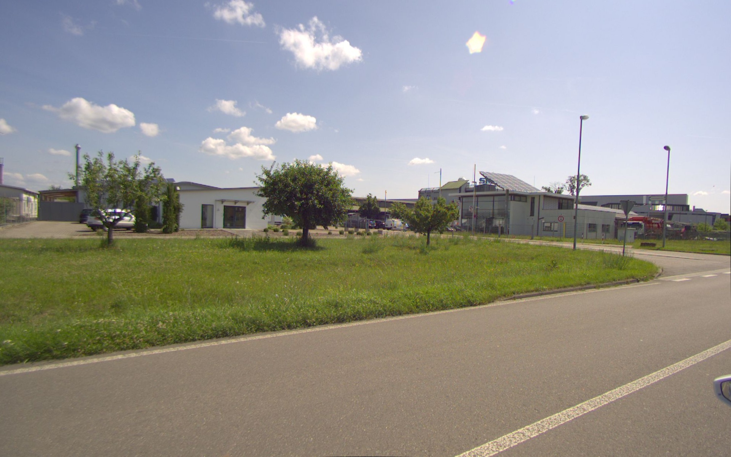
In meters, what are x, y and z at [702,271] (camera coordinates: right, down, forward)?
(13.66, 1.59, 15.33)

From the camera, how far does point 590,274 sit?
11307 millimetres

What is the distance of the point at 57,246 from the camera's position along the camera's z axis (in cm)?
1291

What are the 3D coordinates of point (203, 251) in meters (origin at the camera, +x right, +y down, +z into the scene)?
(-5.97, 0.72, 13.54)

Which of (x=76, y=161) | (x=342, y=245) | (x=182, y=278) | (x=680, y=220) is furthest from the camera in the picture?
(x=680, y=220)

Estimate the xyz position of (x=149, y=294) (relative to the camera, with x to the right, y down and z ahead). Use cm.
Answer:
(-447, 124, 766)

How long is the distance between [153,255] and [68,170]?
192 inches

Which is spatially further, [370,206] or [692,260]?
[370,206]

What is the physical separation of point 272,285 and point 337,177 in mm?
9976

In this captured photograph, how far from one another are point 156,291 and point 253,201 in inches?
1333

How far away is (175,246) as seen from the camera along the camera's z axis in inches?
561

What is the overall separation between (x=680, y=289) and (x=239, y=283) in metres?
11.7

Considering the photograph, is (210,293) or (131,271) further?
(131,271)

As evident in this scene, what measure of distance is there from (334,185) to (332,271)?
5672 mm

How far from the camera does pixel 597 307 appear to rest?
7.52 m

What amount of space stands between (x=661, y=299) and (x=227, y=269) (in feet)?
38.3

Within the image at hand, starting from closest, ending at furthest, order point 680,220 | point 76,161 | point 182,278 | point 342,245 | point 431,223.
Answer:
point 182,278 < point 76,161 < point 342,245 < point 431,223 < point 680,220

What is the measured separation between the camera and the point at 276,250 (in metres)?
15.6

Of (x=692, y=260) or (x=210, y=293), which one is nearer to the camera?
(x=210, y=293)

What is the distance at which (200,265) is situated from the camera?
11.3 m

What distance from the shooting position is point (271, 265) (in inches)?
518

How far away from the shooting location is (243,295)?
837 centimetres

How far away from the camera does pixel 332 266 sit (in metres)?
14.4
